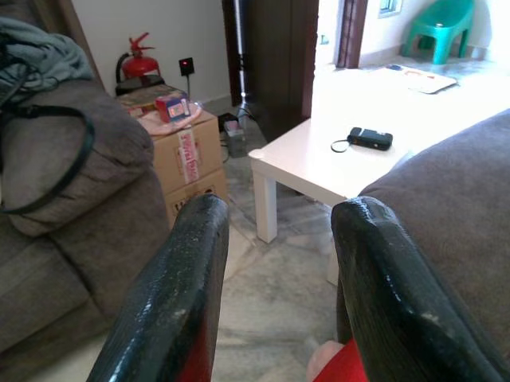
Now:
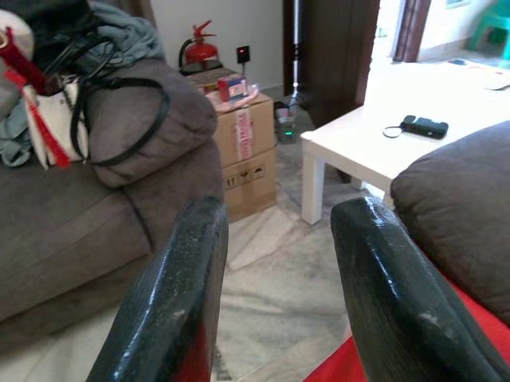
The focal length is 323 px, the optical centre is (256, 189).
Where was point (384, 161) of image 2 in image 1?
[335, 177]
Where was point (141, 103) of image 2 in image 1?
[61, 137]
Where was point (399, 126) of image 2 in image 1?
[346, 140]
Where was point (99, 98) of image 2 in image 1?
[12, 130]
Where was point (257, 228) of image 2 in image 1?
hidden
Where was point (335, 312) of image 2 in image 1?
[298, 337]
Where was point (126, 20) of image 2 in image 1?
[42, 37]
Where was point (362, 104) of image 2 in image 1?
[309, 117]
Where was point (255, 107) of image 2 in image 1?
[198, 127]
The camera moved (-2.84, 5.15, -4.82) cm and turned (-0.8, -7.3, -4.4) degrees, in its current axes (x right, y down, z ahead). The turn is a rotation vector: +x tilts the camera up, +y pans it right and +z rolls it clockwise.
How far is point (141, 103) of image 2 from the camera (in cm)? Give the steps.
Same point in image 1: (61, 137)
Lens distortion: small
With the camera's turn undone = (61, 137) rotated by (0.8, 7.3, 4.4) degrees = (117, 123)
Parallax in x = 117 - 141 = -24 px
Pixels from centre = 117 - 256 = -139 px
Depth = (focal length * move right - pixels from centre * move ahead) / parallax = (323 * (-2.84) - (-139) * (-4.82)) / (-24) = (-917.32 - 669.98) / (-24) = -1587.3 / (-24) = 66.1 cm
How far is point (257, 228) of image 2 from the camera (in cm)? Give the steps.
Same point in image 1: hidden, so can't triangulate
Depth ~ 116.0 cm
